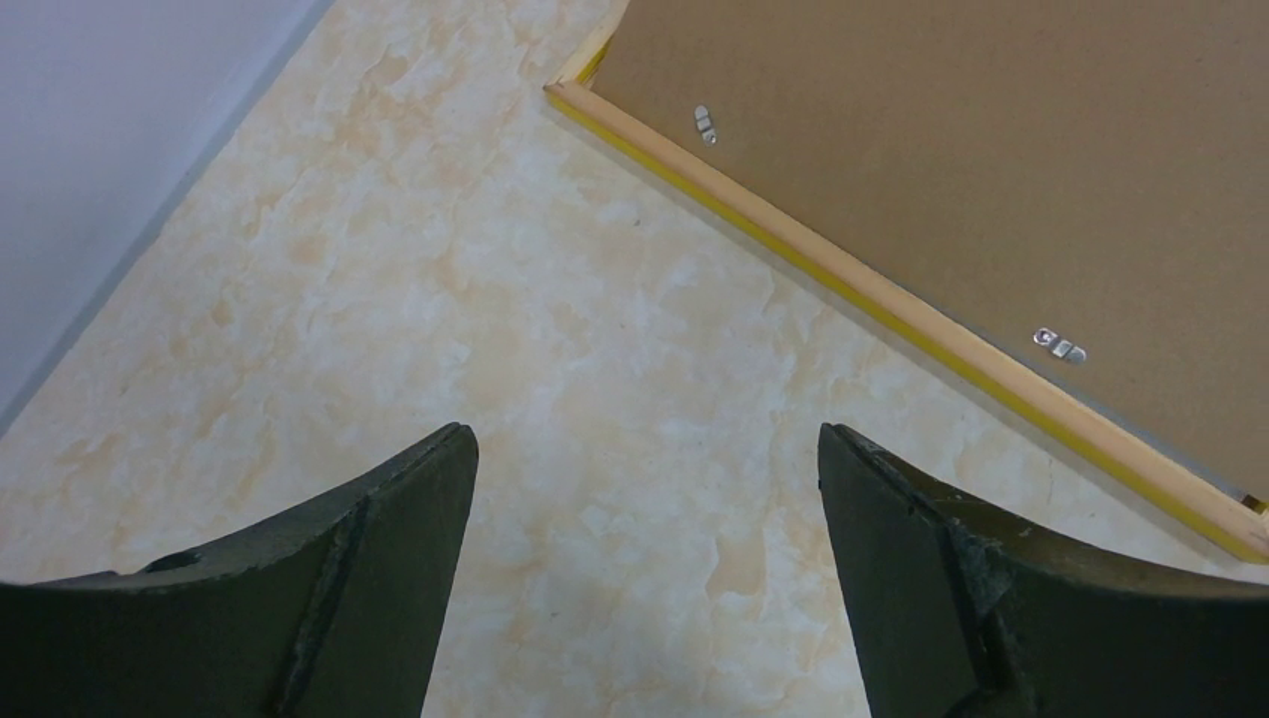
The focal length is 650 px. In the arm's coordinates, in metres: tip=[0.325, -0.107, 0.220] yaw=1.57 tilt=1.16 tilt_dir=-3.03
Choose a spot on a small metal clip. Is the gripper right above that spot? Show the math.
Small metal clip: pixel (1064, 350)
Going straight down, the gripper lands at: (739, 497)
Offset right in the picture ≈ 0.162 m
Offset up in the picture ≈ 0.068 m
Picture right, in the arm's axes = (cos(yaw), sin(yaw)) = (cos(1.57), sin(1.57)) = (0.001, 1.000)
Picture up, in the arm's axes = (-sin(yaw), cos(yaw)) = (-1.000, 0.001)
Move = offset right · picture right + offset up · picture up = 0.162 · (0.001, 1.000) + 0.068 · (-1.000, 0.001) = (-0.068, 0.162) m
Goal = tip + move = (0.325, -0.107) + (-0.068, 0.162) = (0.257, 0.055) m
Length of the move = √((-0.068)² + 0.162²) = 0.176 m
Lined up (within 0.02 m)? 0.176 ≥ 0.02, so no
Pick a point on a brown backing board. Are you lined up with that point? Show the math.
Brown backing board: pixel (1015, 145)
Going straight down, the gripper lands at: (739, 497)
Offset right in the picture ≈ 0.139 m
Offset up in the picture ≈ 0.154 m
Picture right, in the arm's axes = (cos(yaw), sin(yaw)) = (cos(1.57), sin(1.57)) = (0.001, 1.000)
Picture up, in the arm's axes = (-sin(yaw), cos(yaw)) = (-1.000, 0.001)
Move = offset right · picture right + offset up · picture up = 0.139 · (0.001, 1.000) + 0.154 · (-1.000, 0.001) = (-0.154, 0.139) m
Goal = tip + move = (0.325, -0.107) + (-0.154, 0.139) = (0.171, 0.032) m
Length of the move = √((-0.154)² + 0.139²) = 0.207 m
Lined up (within 0.02 m)? 0.207 ≥ 0.02, so no
